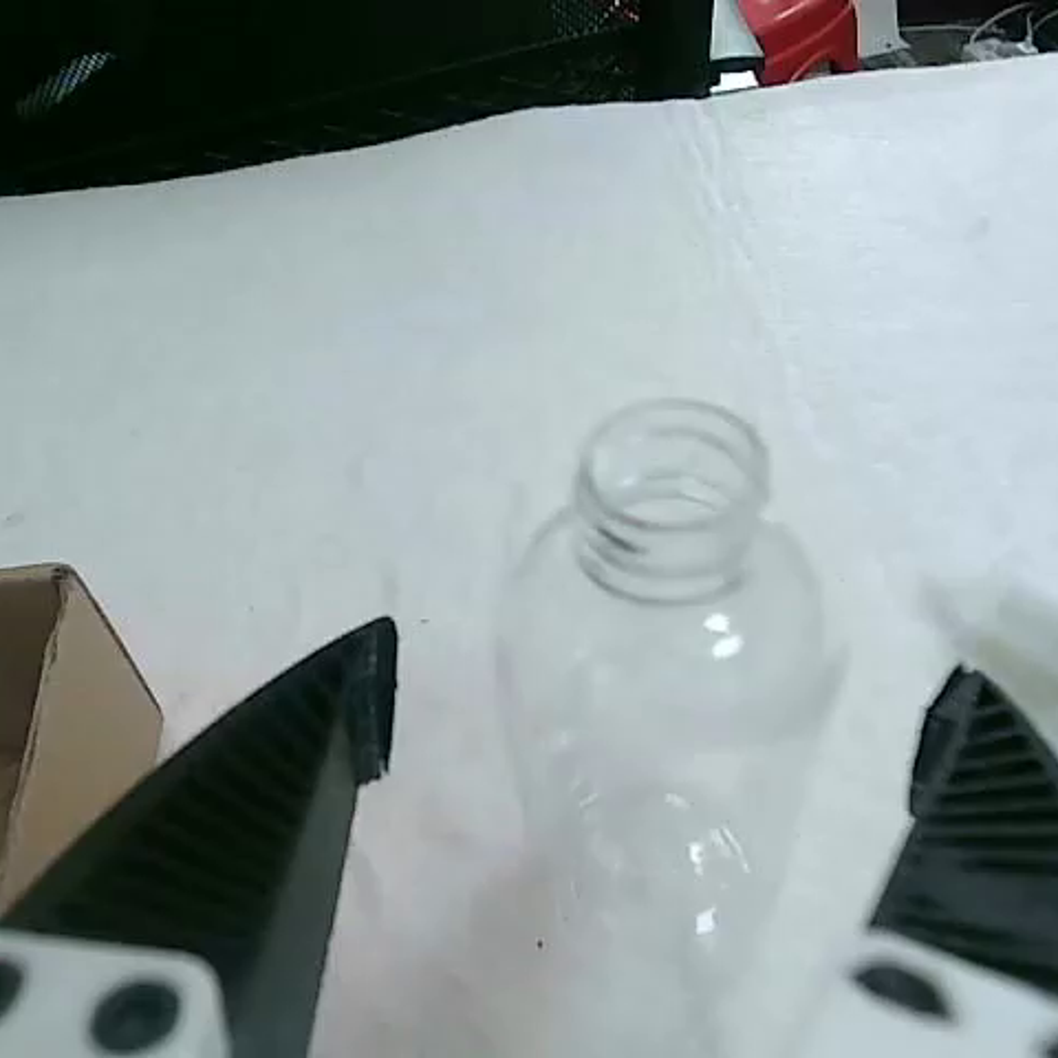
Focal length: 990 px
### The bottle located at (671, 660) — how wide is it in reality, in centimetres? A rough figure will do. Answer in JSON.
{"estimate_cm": 8}

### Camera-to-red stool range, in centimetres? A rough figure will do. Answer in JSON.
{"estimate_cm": 104}

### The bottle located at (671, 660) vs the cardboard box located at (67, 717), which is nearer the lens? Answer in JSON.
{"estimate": "cardboard box"}

